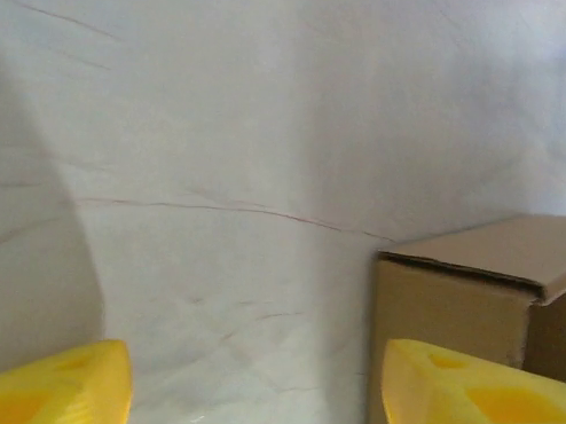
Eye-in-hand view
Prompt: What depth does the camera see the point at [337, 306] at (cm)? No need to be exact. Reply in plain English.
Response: From the lens, the point at [337, 306] is about 15 centimetres away.

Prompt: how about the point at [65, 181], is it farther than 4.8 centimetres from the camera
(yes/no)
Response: Yes

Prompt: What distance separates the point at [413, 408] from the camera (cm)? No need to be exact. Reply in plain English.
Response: The point at [413, 408] lies at roughly 8 centimetres from the camera.

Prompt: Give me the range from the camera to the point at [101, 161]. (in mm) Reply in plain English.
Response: The z-distance from the camera to the point at [101, 161] is 88 millimetres.

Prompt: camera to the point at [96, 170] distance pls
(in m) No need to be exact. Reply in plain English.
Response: The point at [96, 170] sits 0.09 metres from the camera.

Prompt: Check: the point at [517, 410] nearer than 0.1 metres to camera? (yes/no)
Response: Yes

